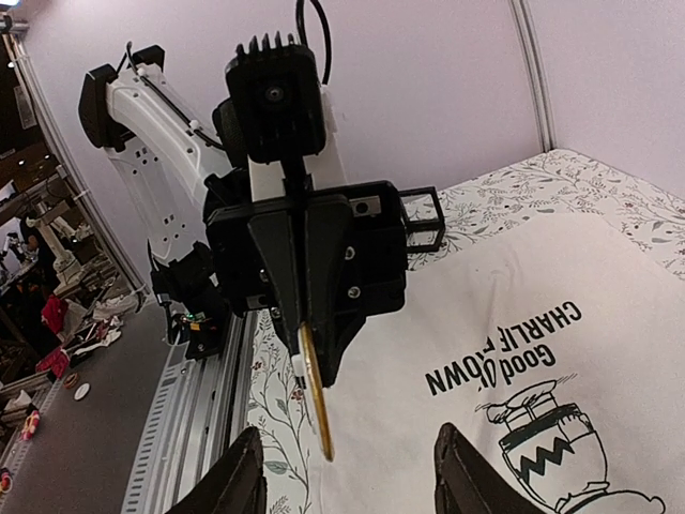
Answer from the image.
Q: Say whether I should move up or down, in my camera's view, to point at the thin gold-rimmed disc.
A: Up.
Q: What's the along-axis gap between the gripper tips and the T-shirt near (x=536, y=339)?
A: 206 millimetres.
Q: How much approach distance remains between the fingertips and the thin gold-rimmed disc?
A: 31 millimetres.
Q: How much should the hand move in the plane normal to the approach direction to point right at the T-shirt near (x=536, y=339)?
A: Right by 200 millimetres; down by 133 millimetres.
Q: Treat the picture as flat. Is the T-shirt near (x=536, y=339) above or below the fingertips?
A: Above.
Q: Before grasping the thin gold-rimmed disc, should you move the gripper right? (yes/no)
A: No.
